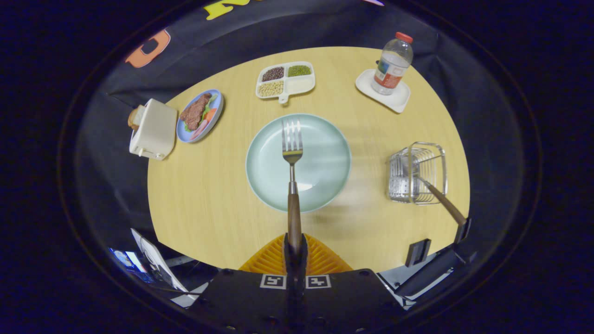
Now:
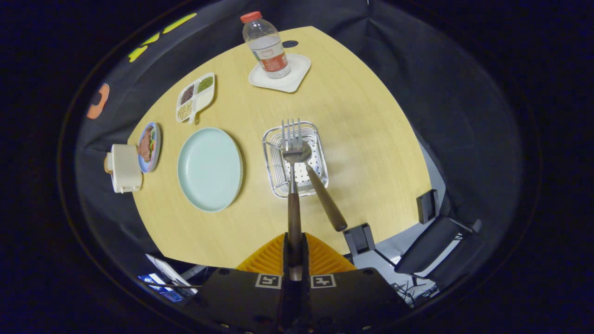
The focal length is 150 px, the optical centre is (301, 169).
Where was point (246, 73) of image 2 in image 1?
[349, 76]
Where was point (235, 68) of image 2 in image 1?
[334, 67]
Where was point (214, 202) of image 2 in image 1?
hidden
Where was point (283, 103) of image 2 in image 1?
[388, 119]
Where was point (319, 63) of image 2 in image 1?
[411, 93]
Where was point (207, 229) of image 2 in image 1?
[259, 228]
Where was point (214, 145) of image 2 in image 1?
[313, 135]
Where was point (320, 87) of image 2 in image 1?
[415, 116]
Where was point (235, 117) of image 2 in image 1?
[340, 115]
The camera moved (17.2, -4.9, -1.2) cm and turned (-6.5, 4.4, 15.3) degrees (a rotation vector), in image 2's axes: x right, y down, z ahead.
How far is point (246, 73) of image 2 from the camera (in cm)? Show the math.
Match in image 1: (349, 76)
Lens distortion: too large to triangulate
Depth: about 30.4 cm
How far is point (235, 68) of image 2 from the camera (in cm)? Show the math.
Match in image 1: (334, 67)
Lens distortion: too large to triangulate
Depth: about 30.8 cm
